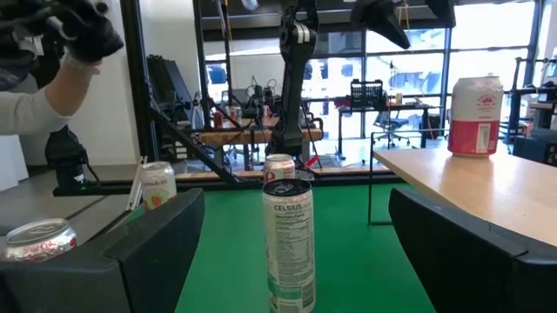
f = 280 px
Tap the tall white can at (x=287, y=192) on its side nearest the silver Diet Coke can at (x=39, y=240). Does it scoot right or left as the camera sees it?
right
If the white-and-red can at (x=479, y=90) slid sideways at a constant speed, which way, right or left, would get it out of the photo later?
left
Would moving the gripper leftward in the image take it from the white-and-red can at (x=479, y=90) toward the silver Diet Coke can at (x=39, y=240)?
yes
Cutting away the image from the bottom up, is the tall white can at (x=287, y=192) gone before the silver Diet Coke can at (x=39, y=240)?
no
